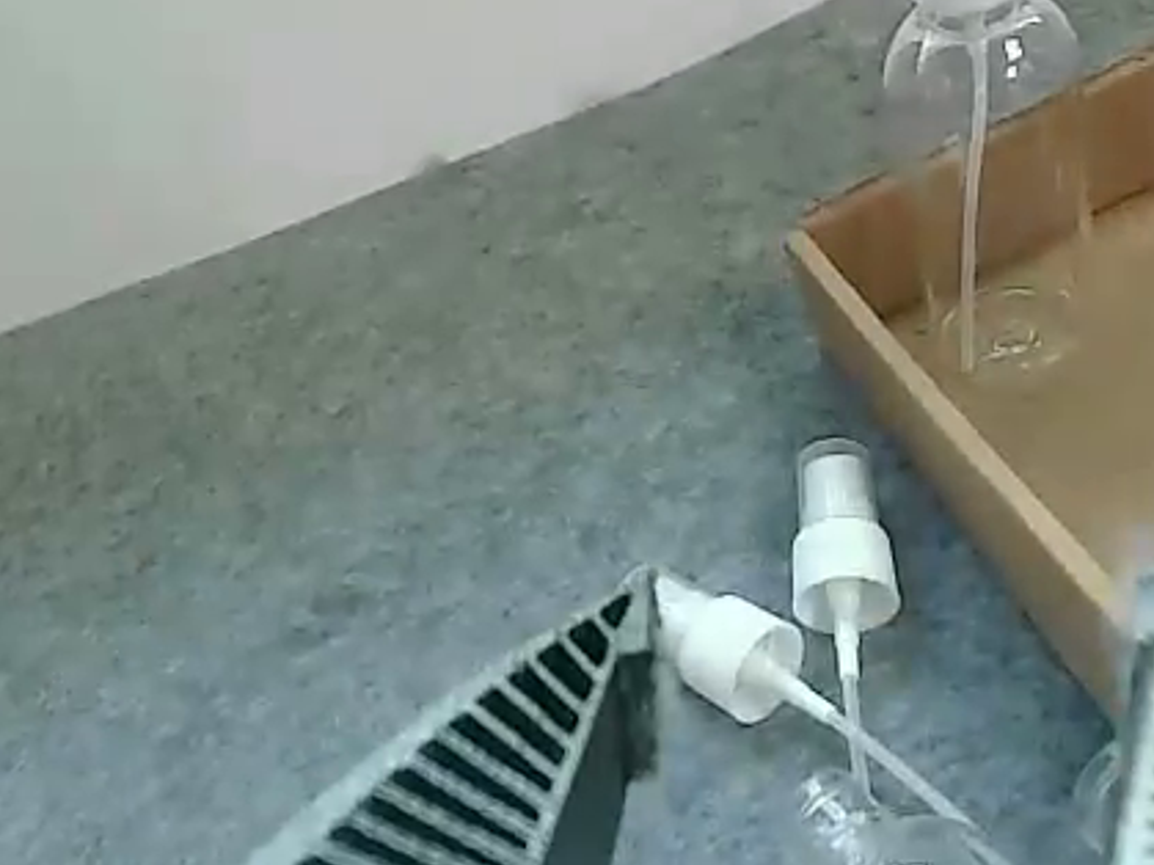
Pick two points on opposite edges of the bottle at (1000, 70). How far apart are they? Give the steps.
Physical size: about 4.0 cm
Opposite edges: (886, 75), (1079, 68)
Apparent size = sqrt((1079 - 886)^2 + (75 - 68)^2) = 193 px
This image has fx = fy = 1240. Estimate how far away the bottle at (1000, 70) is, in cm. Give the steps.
Depth = focal length * physical size / apparent size = 1240 * 4.0 / 193 = 25.7 cm
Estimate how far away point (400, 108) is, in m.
0.45
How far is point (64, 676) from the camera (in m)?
0.34
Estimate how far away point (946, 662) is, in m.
0.26
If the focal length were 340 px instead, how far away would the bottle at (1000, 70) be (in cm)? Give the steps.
Depth = focal length * physical size / apparent size = 340 * 4.0 / 193 = 7.0 cm
